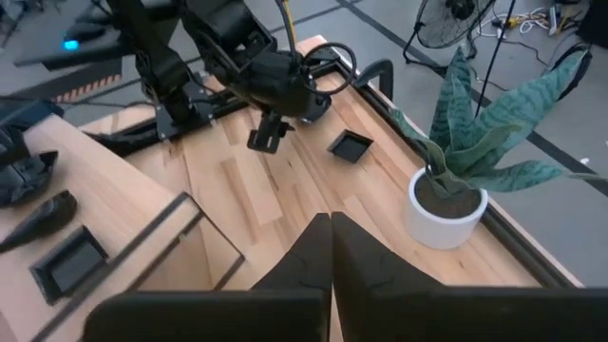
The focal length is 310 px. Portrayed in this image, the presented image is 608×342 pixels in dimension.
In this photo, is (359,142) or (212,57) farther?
(359,142)

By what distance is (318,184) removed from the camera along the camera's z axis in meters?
0.528

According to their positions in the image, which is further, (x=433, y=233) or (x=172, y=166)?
(x=172, y=166)

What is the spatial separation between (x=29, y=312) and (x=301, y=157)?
417 mm

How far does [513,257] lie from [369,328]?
0.435 meters

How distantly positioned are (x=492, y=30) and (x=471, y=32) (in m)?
0.297

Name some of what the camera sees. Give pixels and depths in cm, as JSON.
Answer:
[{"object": "small square plate", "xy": [351, 145], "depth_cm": 56.1}]

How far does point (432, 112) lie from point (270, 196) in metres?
1.548

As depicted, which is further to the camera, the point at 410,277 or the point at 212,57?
the point at 212,57

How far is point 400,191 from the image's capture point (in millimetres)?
492

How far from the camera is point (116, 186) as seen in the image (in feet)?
1.298

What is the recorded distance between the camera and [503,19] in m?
2.180

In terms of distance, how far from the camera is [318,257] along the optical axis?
0.070 meters

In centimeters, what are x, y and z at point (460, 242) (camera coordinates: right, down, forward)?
(21.2, 9.3, 40.9)

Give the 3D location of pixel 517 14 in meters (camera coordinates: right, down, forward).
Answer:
(1.554, -1.141, 2.193)

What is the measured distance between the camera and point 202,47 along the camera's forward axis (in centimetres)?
39.4

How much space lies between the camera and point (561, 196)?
1.323 m

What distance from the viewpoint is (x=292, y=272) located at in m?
0.064
